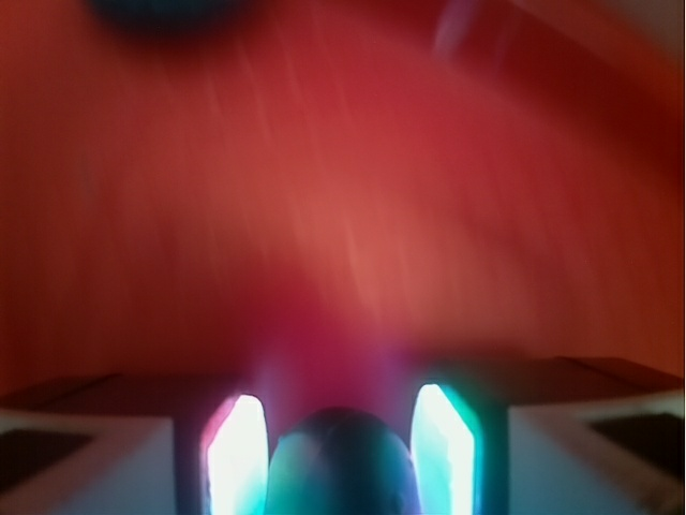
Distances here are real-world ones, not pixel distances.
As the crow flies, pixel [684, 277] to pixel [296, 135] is 10 cm.
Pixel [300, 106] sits 7 cm from the camera.
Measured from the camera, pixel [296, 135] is 7 cm away.
